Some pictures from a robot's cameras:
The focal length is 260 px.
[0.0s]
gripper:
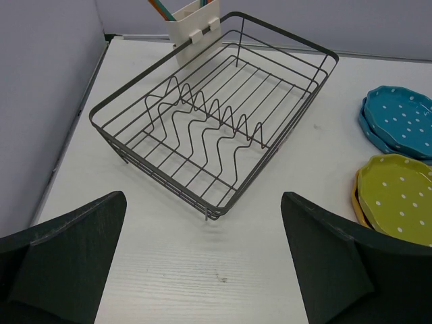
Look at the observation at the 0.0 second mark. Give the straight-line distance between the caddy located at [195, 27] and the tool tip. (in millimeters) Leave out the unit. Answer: 442
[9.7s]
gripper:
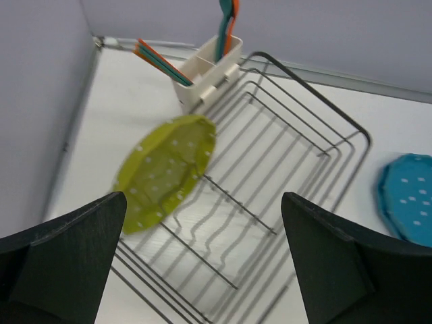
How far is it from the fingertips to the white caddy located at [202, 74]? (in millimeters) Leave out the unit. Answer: 305
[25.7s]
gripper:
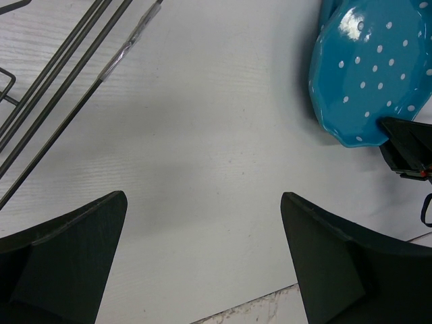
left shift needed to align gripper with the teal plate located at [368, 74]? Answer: no
